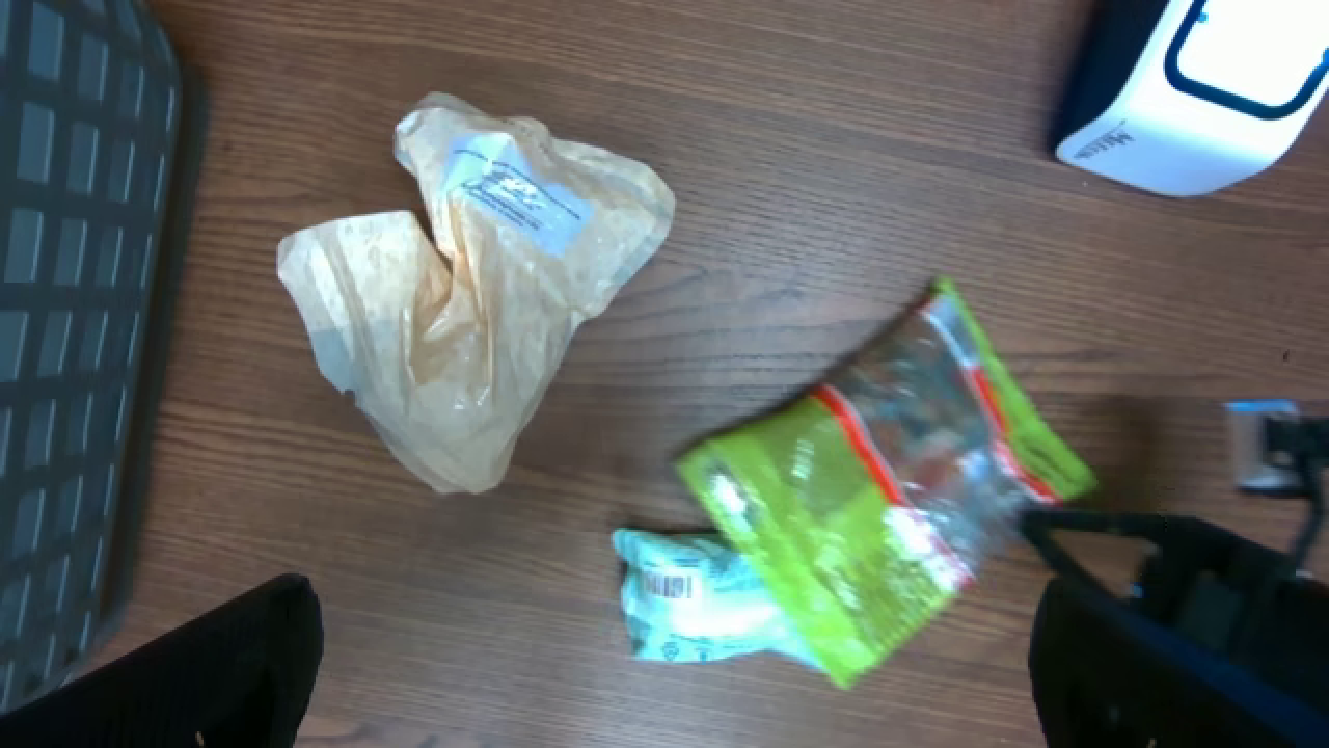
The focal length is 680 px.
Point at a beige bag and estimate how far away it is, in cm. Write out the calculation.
Location: (441, 323)
Endpoints: (360, 406), (547, 132)
Span in pixels = √((547 - 360)² + (406 - 132)²) = 332 px
True span ≈ 15.9 cm
Depth = focal length · true span / span in pixels = 680 · 15.9 / 332 = 32.6 cm
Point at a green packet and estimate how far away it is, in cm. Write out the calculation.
Location: (864, 489)
Endpoints: (760, 575), (1017, 384)
Span in pixels = √((1017 - 760)² + (575 - 384)²) = 320 px
True span ≈ 17.7 cm
Depth = focal length · true span / span in pixels = 680 · 17.7 / 320 = 37.6 cm
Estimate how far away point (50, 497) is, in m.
0.287
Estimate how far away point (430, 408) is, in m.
0.317
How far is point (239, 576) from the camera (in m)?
0.368
